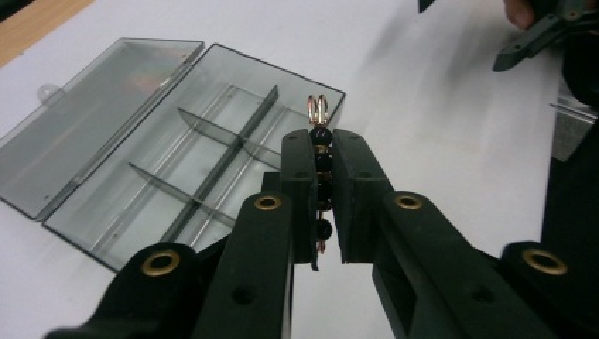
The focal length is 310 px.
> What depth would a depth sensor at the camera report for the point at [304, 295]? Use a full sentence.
In this image, the depth of the point at [304, 295] is roughly 8.2 inches.
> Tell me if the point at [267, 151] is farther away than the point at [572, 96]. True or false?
false
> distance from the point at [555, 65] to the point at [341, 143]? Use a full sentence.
The vector from the point at [555, 65] to the point at [341, 143] has a length of 13.4 inches.
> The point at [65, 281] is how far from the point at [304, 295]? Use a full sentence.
The segment joining the point at [304, 295] and the point at [65, 281] has a length of 6.5 inches.
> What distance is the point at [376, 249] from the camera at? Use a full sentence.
Along the camera's viewing axis, the point at [376, 249] is 3.3 inches out.
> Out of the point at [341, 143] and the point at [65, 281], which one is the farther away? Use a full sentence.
From the camera's viewpoint, the farther of the point at [341, 143] and the point at [65, 281] is the point at [65, 281].
